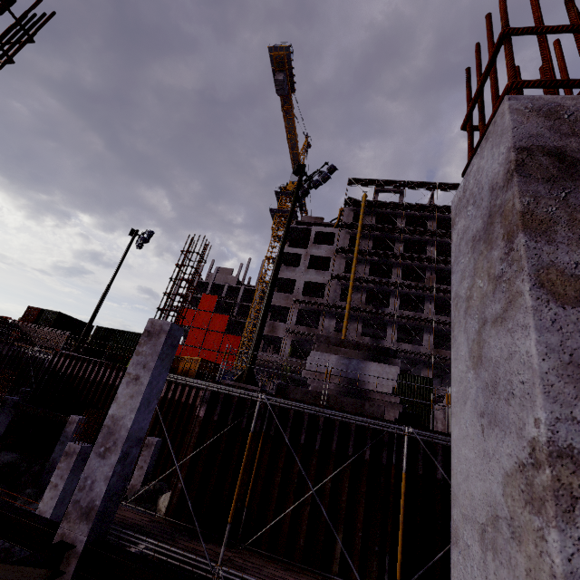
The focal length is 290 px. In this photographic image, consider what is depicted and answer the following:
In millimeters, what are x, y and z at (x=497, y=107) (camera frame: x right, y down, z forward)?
(943, -828, 1314)

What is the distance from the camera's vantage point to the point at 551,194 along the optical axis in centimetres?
93

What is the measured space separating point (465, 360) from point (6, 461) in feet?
79.7

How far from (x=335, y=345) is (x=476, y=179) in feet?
43.9

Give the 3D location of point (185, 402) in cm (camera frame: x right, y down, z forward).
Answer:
(-656, 708, 1819)

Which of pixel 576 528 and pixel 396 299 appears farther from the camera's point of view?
pixel 396 299

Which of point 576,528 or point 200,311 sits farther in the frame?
point 200,311

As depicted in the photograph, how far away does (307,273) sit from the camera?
38.7 meters

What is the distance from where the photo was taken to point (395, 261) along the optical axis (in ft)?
123

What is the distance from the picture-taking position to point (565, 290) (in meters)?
0.80

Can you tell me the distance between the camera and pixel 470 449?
3.34ft

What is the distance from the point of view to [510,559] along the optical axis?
0.72 metres

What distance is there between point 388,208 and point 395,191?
3543 mm

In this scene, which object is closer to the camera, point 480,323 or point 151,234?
point 480,323

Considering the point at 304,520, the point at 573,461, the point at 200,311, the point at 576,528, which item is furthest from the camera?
the point at 200,311

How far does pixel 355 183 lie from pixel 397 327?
21.3m

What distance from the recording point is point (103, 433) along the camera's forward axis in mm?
5762

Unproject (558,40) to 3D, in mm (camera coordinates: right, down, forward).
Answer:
(1640, -1523, 1770)

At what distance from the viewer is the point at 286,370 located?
33219 mm

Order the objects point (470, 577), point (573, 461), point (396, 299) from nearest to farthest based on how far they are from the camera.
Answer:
point (573, 461) < point (470, 577) < point (396, 299)

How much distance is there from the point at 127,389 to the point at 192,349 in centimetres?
5748

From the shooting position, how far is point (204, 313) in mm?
63250

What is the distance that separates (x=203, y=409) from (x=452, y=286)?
1023 cm
